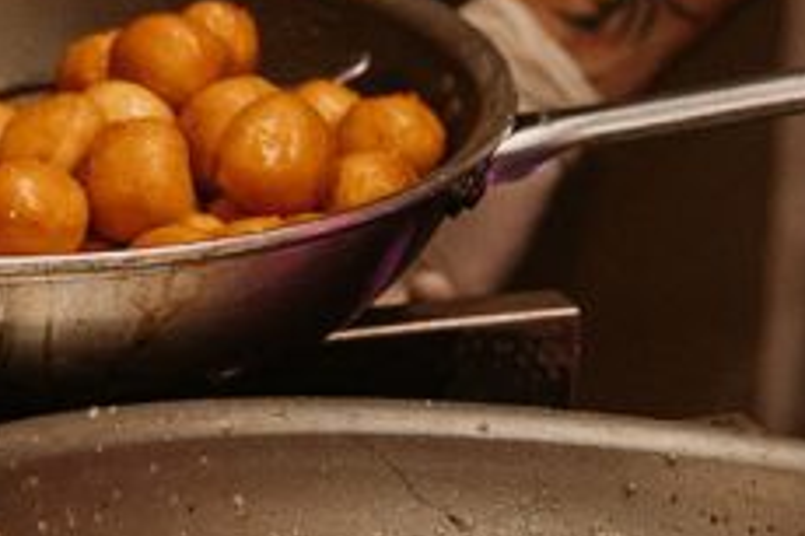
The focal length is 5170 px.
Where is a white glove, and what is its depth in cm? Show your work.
Location: (530, 197)
Edge pixels: (467, 292), (537, 15)
Apparent size = √((537 − 467)² + (292 − 15)²) = 286 px
Actual size ≈ 8.1 cm
Depth = focal length × actual size ÷ apparent size = 5170 × 8.1 ÷ 286 = 146.4 cm
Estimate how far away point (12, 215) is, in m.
1.133
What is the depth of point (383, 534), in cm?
104.2
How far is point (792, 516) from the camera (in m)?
1.025
